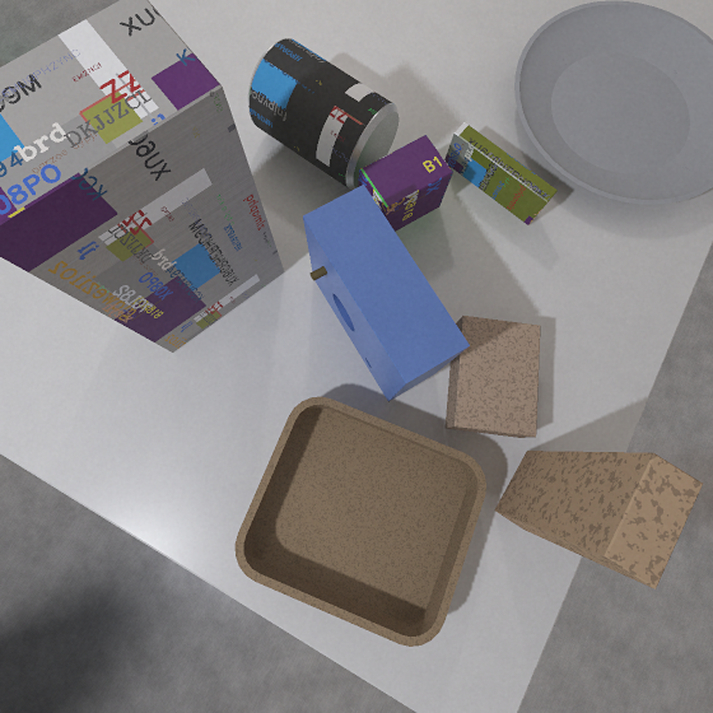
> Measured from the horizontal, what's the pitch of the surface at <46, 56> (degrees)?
~0°
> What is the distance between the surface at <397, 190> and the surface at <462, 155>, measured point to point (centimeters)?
~8.8 centimetres
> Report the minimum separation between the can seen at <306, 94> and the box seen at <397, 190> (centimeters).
~0.4 centimetres
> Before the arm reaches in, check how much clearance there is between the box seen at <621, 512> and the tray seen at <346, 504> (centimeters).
~2.1 centimetres
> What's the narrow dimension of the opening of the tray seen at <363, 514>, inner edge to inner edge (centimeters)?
~12.4 centimetres
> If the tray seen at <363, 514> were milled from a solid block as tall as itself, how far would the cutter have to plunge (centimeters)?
~2.9 centimetres
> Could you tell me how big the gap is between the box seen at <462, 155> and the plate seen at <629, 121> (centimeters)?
~3.1 centimetres
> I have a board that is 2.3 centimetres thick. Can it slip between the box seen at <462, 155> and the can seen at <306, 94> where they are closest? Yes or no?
Yes
